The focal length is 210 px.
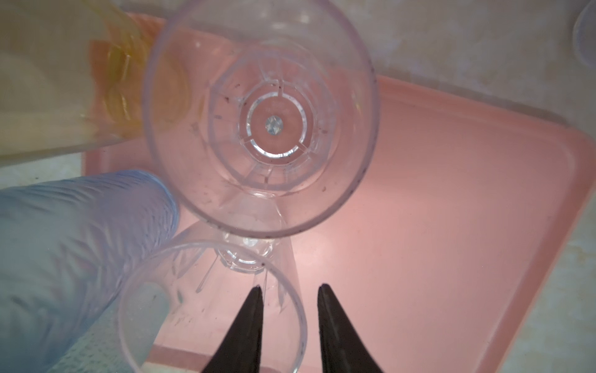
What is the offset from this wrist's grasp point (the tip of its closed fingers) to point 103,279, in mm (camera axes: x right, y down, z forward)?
(-89, -4, 6)

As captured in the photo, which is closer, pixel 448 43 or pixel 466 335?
pixel 448 43

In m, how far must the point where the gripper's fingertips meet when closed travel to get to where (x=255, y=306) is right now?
0.019

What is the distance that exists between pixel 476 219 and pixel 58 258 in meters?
0.265

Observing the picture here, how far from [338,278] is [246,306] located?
130 mm

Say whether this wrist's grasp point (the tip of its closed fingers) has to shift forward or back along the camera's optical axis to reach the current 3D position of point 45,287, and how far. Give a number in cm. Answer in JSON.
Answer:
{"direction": "back", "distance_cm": 1.7}

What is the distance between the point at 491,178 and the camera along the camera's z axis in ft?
0.550

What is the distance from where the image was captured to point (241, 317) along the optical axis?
0.074 meters

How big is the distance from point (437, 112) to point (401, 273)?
12.9 cm

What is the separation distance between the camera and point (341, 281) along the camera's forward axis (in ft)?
0.615

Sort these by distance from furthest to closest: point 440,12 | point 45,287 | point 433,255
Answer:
point 433,255 → point 440,12 → point 45,287

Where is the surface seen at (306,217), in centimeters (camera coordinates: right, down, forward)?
(0.7, 1.5, 8.5)

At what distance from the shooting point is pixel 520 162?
6.47 inches

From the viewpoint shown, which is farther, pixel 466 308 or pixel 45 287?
pixel 466 308

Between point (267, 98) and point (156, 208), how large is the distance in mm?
108

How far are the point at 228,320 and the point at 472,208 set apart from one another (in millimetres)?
204

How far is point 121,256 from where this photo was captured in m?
0.111

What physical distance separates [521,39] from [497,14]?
0.025 meters

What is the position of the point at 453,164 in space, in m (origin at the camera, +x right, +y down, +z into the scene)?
(0.130, -0.010, 0.166)

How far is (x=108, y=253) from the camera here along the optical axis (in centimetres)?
10.3

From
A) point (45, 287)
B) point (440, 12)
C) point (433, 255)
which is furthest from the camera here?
point (433, 255)

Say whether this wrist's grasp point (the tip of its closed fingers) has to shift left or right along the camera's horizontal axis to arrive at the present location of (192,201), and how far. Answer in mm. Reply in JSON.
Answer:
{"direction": "left", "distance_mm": 37}

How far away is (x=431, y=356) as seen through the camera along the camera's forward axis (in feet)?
0.664

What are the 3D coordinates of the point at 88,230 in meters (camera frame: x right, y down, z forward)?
(-0.094, 0.023, 0.097)

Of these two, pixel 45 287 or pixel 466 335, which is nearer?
pixel 45 287

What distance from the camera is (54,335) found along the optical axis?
0.080 metres

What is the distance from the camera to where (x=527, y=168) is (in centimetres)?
16.5
